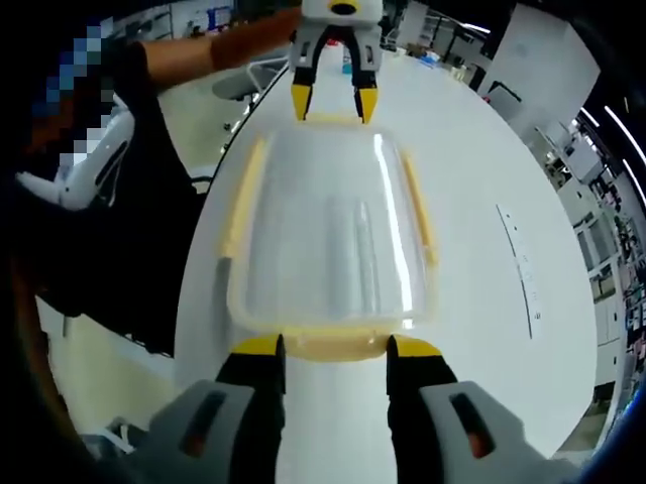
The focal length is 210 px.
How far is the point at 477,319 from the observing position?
0.821 ft

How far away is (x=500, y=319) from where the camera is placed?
0.829ft

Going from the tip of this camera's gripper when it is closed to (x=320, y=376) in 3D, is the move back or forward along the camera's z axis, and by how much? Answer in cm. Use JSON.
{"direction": "forward", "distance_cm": 7.5}

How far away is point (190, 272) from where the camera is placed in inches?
9.29

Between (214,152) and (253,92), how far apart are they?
620 millimetres

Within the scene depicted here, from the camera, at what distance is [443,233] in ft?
1.022

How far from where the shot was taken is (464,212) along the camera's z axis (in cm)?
34.2

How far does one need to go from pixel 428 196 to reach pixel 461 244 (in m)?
0.104

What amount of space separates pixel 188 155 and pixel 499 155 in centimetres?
200.3

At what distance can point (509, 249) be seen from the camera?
319mm

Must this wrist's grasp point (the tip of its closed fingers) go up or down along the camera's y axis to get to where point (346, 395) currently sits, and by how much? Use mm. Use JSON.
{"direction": "down", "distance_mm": 113}

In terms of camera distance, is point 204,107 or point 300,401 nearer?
point 300,401

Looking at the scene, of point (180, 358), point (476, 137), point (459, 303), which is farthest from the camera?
point (476, 137)

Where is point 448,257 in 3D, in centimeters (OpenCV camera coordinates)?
(17.5, 1.9, 29.2)

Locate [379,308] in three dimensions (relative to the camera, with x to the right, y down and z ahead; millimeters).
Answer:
(51, 71, 231)

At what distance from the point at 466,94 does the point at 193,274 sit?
57.42 inches

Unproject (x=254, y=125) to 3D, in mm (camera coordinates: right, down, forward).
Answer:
(-173, -262, 389)

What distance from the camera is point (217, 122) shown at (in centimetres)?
156.1

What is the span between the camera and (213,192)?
11.71 inches

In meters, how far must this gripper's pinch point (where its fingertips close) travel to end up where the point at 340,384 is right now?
0.124

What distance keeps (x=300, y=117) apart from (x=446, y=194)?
0.298 m

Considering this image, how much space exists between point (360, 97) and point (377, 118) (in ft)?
1.044

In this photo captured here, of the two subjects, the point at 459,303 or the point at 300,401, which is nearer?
the point at 300,401

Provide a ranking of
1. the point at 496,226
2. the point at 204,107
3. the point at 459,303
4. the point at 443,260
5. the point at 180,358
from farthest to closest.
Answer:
the point at 204,107 → the point at 496,226 → the point at 443,260 → the point at 459,303 → the point at 180,358

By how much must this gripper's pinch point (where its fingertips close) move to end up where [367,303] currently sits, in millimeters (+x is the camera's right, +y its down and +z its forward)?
(27, 10, 104)

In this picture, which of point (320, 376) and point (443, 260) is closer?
point (320, 376)

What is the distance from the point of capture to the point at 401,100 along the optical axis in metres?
0.540
